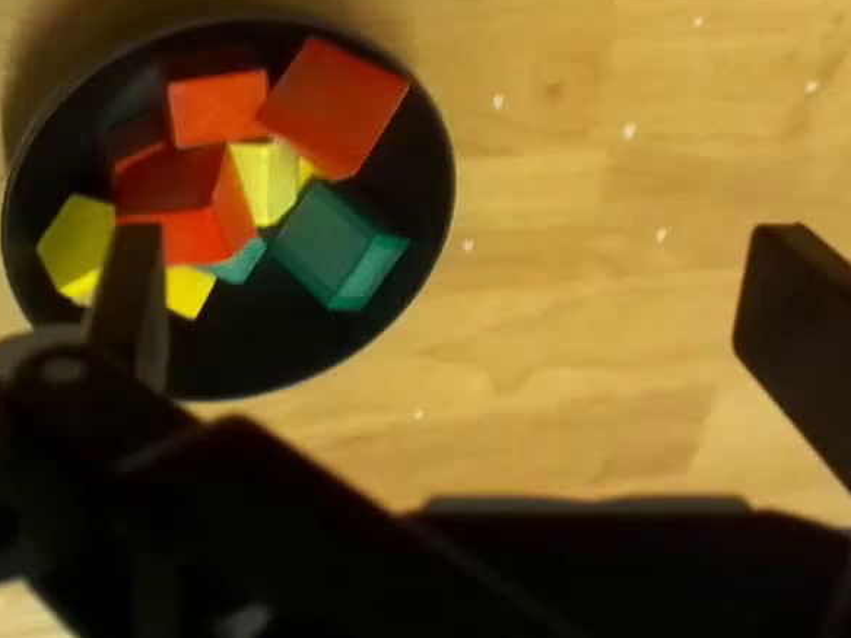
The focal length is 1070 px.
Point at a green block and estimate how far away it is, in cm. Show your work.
Position in the image: (334, 250)
Edge pixels: (286, 216), (380, 283)
Apparent span = √((380 - 286)² + (283 - 216)²) = 115 px
Actual span ≈ 4.7 cm
Depth = focal length · actual span / apparent span = 1070 · 4.7 / 115 = 43.7 cm
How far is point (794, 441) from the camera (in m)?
0.642
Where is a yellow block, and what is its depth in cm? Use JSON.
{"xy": [263, 158], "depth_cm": 40.5}
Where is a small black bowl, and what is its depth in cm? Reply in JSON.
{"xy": [263, 340], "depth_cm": 45.6}
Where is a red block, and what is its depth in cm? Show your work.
Position in the image: (334, 97)
Edge pixels: (301, 154), (359, 59)
Apparent span = √((359 - 301)² + (154 - 59)²) = 111 px
Actual span ≈ 4.1 cm
Depth = focal length · actual span / apparent span = 1070 · 4.1 / 111 = 39.5 cm
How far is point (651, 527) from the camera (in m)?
0.093
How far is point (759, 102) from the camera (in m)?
0.508
